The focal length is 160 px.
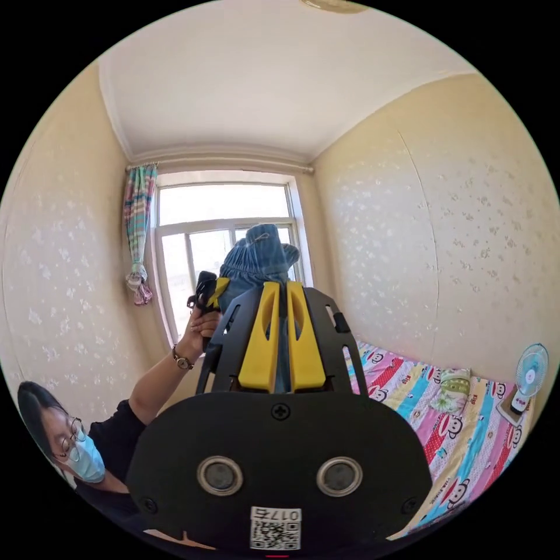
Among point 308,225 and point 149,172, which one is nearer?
point 149,172

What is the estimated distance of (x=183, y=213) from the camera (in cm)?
134.4

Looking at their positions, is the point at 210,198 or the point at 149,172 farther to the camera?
the point at 210,198

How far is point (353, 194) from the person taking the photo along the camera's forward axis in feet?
4.16

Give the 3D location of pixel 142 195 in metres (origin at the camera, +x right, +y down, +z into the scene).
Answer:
(-1.047, -0.713, 0.904)

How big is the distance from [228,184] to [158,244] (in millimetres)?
933

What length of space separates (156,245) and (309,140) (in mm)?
1805

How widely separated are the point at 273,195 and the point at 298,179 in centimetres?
34.3

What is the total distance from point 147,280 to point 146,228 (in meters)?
0.41

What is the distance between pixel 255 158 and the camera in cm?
134.3

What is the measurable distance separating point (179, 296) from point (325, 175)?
1926mm

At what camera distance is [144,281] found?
1.01 metres

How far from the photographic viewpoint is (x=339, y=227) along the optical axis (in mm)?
1520

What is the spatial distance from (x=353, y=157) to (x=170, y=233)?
5.932 ft

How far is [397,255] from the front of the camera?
3.411 feet

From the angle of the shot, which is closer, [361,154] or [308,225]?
[361,154]

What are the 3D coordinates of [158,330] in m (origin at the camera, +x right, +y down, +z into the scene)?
(-0.984, 0.362, 1.139)

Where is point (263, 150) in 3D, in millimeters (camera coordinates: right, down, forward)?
(-137, -1414, 1357)

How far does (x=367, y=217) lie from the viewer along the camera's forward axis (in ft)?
3.96

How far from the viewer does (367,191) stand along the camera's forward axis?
113.0cm

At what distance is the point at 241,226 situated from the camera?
5.041ft
